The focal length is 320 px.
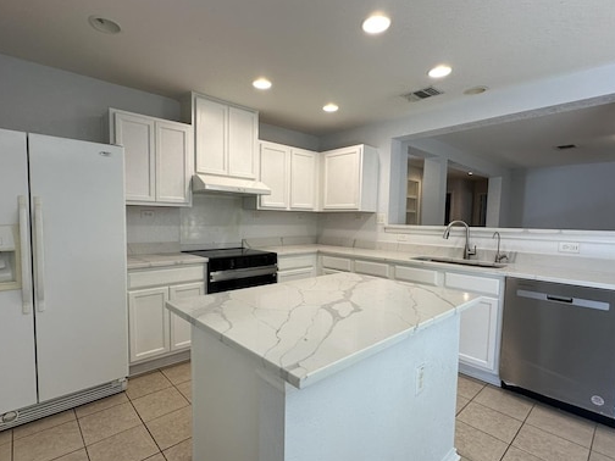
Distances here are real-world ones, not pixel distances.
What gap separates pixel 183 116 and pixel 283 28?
1.54m

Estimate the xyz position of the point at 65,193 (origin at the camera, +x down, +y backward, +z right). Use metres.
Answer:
(-0.23, -1.90, -1.51)

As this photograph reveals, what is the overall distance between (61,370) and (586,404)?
11.0 feet

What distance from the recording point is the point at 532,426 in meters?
2.06

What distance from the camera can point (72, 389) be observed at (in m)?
1.95

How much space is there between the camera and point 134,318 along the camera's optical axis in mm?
2363

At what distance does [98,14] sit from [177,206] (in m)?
1.54

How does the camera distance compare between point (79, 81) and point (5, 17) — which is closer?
point (5, 17)

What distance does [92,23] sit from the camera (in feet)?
6.08

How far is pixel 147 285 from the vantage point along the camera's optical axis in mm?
2431

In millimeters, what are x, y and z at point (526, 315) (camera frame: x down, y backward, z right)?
(600, -2336, 1518)

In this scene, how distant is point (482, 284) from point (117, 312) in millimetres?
2708

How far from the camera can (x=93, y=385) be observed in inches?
80.3

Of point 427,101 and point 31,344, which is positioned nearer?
point 31,344

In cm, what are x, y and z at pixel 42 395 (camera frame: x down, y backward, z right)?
(102, -183, -164)

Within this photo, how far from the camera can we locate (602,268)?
249cm

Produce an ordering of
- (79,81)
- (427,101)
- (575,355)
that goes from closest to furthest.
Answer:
1. (575,355)
2. (79,81)
3. (427,101)

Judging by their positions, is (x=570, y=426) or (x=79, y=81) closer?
(x=570, y=426)

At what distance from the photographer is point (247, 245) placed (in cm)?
377

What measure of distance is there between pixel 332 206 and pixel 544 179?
5.00 m

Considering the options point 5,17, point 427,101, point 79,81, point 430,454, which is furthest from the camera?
point 427,101

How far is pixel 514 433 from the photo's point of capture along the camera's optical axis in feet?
6.49

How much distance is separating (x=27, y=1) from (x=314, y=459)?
255cm
